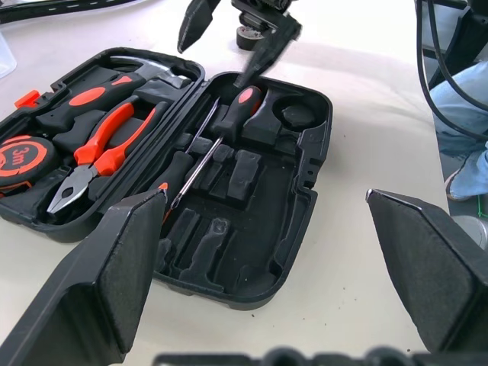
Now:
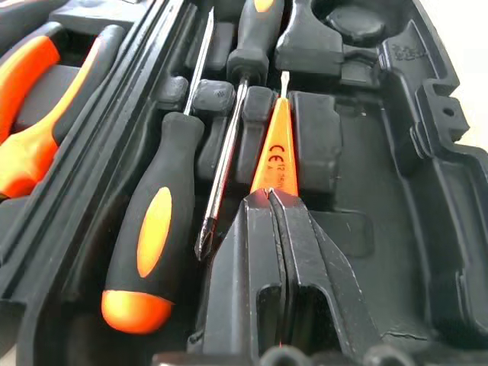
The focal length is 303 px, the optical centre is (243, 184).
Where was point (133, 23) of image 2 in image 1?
[174, 101]
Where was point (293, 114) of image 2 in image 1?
[237, 161]
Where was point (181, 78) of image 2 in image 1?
[189, 134]
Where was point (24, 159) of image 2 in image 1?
[111, 161]
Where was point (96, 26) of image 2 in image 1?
[156, 99]
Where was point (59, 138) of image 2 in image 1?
[127, 154]
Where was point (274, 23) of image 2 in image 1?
[247, 109]
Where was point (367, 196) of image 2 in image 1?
[264, 207]
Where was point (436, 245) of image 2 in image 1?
[283, 232]
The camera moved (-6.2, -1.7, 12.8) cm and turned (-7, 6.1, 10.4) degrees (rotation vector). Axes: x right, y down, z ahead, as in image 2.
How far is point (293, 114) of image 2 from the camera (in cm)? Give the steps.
Same point in image 1: (237, 161)
Lens distortion: small
With the camera's turn undone = (237, 161) rotated by (7, -6.1, -10.4) degrees = (197, 128)
Parallax in x = 197 − 293 = -96 px
Pixels from centre = 197 − 243 = -46 px
Depth = (focal length × move right − pixels from centre × move ahead) ÷ parallax = (303 × (-6.2) − (-46) × 12.8) ÷ (-96) = (-1878.6 − (-588.8)) ÷ (-96) = -1289.8 ÷ (-96) = 13.4 cm
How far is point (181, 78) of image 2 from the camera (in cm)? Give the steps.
Same point in image 1: (189, 134)
Lens distortion: small
With the camera's turn undone = (189, 134) rotated by (7, -6.1, -10.4) degrees = (141, 108)
Parallax in x = 141 − 181 = -40 px
Pixels from centre = 141 − 243 = -102 px
Depth = (focal length × move right − pixels from centre × move ahead) ÷ parallax = (303 × (-6.2) − (-102) × 12.8) ÷ (-40) = (-1878.6 − (-1305.6)) ÷ (-40) = -573 ÷ (-40) = 14.3 cm
